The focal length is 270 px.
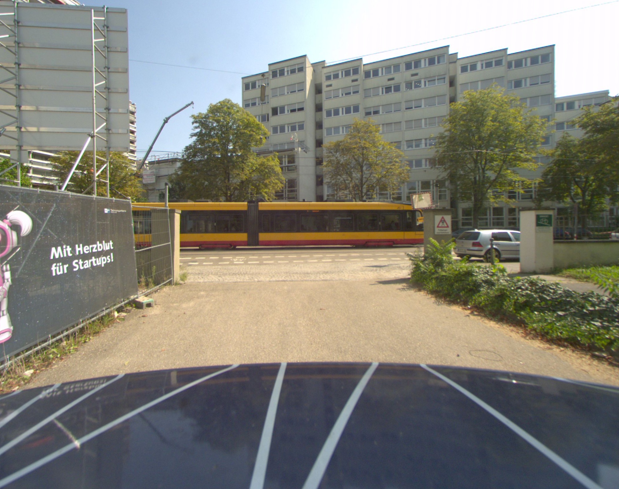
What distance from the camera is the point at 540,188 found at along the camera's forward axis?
115ft

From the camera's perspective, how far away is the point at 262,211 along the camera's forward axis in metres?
18.4

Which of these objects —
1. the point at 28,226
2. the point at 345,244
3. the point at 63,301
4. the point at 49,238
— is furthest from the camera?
the point at 345,244

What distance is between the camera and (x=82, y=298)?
11.7 ft

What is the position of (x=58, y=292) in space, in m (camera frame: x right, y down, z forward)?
(-3.18, 0.61, 3.19)

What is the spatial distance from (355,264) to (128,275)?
9.30m

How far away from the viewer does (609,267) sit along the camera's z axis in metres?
8.72

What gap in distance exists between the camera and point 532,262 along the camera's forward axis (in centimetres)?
839

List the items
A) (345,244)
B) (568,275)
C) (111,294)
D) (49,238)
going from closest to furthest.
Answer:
(49,238), (111,294), (568,275), (345,244)

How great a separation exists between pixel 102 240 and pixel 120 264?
2.08 feet

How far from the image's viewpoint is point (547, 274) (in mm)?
8395

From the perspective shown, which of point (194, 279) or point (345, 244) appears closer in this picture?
point (194, 279)

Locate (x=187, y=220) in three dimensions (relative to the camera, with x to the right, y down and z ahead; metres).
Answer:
(-8.27, -1.62, 17.54)

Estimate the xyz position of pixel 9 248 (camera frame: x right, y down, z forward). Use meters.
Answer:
(-3.16, 0.05, 2.57)

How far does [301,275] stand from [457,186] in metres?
31.5

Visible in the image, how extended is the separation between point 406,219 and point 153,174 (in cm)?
3557

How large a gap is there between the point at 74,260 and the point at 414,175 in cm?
4038

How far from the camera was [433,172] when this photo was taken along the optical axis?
37775 millimetres

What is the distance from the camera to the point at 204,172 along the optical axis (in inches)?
926

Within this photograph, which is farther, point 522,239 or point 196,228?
point 196,228

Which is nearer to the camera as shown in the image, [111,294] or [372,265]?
[111,294]

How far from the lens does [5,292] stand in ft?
8.29

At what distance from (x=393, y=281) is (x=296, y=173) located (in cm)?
2839
